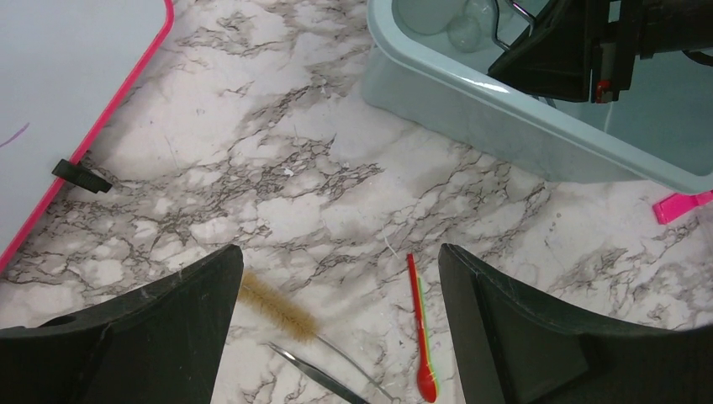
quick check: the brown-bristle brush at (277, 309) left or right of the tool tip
left
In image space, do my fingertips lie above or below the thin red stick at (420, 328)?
above
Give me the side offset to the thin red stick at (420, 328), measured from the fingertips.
67 mm to the right
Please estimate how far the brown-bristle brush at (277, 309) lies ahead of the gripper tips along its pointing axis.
roughly 60 mm
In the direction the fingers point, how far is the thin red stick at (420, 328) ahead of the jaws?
roughly 56 mm
